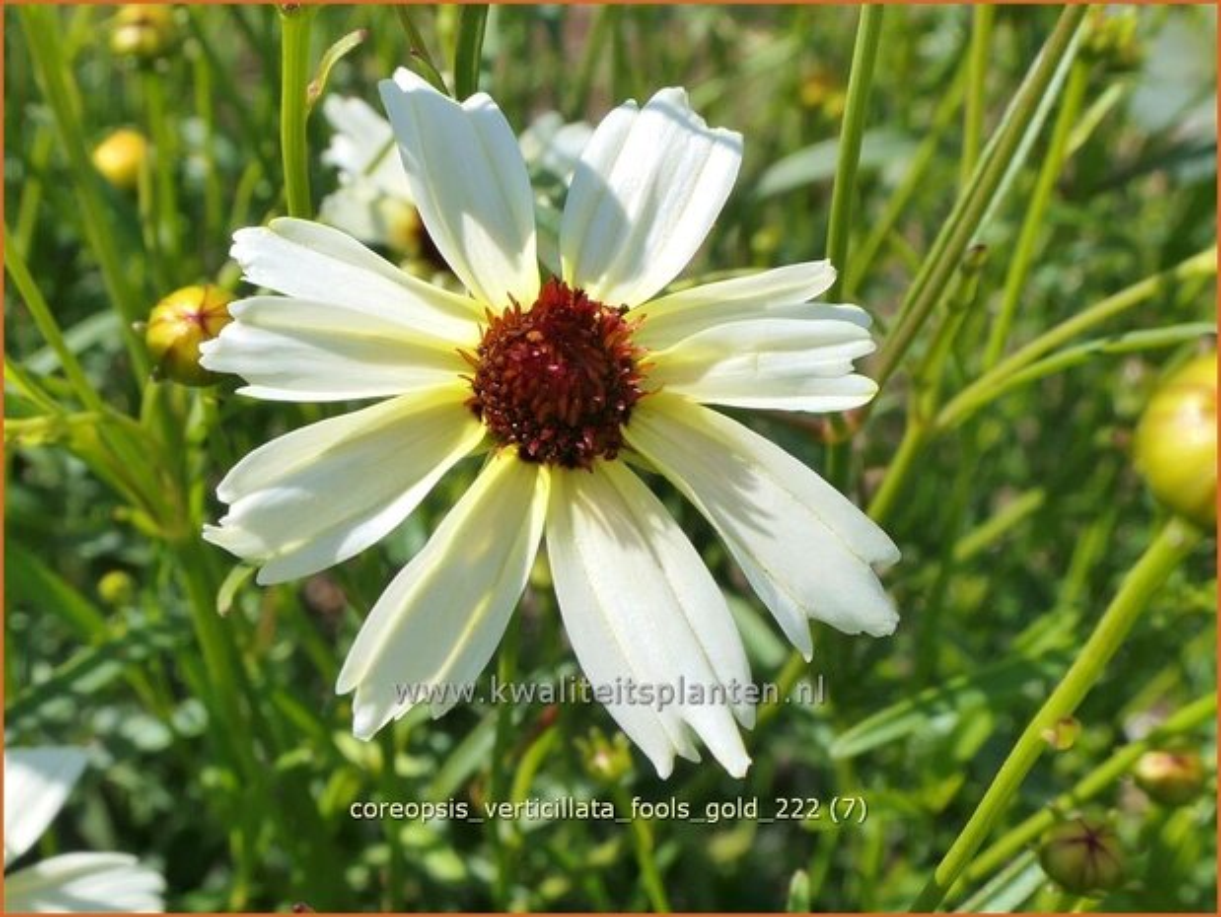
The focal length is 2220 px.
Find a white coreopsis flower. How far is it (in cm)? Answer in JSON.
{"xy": [553, 424], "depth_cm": 14.6}
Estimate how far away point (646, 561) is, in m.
0.146
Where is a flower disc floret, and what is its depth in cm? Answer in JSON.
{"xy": [557, 377], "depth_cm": 14.5}
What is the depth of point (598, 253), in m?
0.148
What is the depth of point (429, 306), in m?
0.143
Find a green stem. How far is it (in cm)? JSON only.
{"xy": [1062, 701], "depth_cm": 13.2}
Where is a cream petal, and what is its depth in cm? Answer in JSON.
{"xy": [646, 616], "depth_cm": 14.4}
